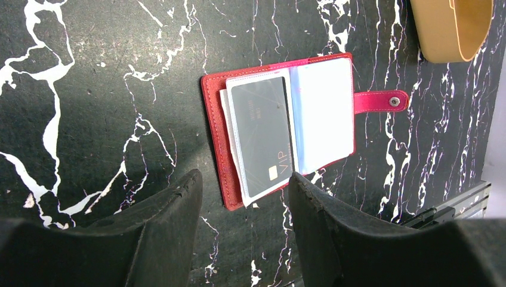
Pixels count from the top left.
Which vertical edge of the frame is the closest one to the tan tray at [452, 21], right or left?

Right.

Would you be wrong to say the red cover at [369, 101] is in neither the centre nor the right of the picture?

Yes.

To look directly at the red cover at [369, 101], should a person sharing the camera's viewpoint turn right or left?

Right.

